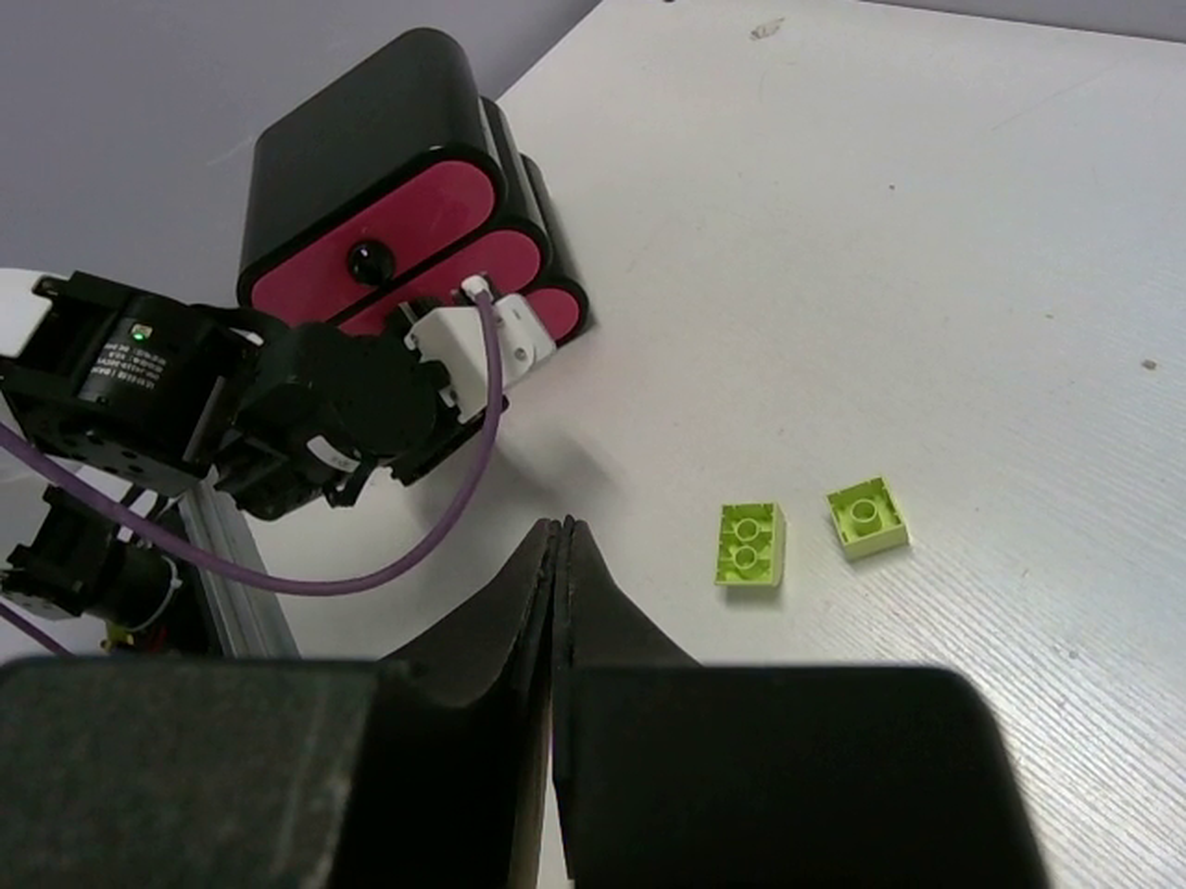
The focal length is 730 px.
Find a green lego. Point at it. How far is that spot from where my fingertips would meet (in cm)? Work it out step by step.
Where the fingertips would meet: at (562, 536), depth ~ 14.9 cm
Green lego: at (751, 545), depth ~ 39.2 cm
Ahead = object depth - fingertip depth = 39.2 - 14.9 = 24.3 cm
Right of the fingertips ~ 9.2 cm
Down from the fingertips ~ 3.2 cm
Total distance = sqrt(ahead**2 + right**2 + down**2) = sqrt(24.3**2 + 9.2**2 + 3.2**2) = 26.2 cm
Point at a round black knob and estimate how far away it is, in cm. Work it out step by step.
Location: (367, 260)
Edge pixels: (347, 263), (395, 263)
Size in pixels = 395 - 347 = 48 px
Actual size ~ 2.9 cm
Depth = focal length * actual size / size in pixels = 730 * 2.9 / 48 = 44.1 cm
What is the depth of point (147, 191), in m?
0.72
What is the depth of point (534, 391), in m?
0.55
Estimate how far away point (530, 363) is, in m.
0.38
